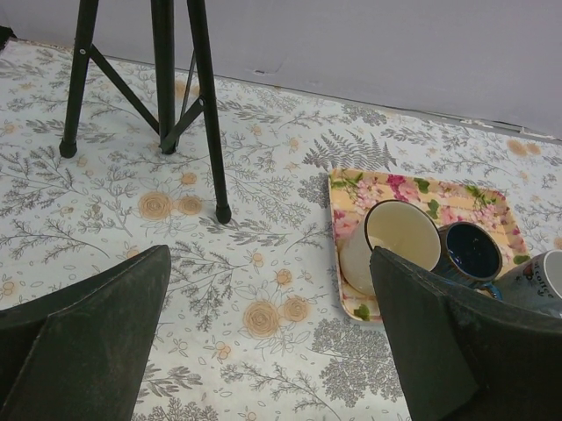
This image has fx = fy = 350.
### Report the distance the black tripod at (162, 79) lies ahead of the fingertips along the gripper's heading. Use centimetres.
around 24.3 centimetres

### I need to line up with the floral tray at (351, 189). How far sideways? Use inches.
4.3 inches right

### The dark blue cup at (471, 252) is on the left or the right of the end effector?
right

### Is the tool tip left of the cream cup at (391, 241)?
yes

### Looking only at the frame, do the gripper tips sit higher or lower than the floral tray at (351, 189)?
lower

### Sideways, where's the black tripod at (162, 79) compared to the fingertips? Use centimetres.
11.2 centimetres left

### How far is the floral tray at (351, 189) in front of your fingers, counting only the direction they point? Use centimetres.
around 25.8 centimetres

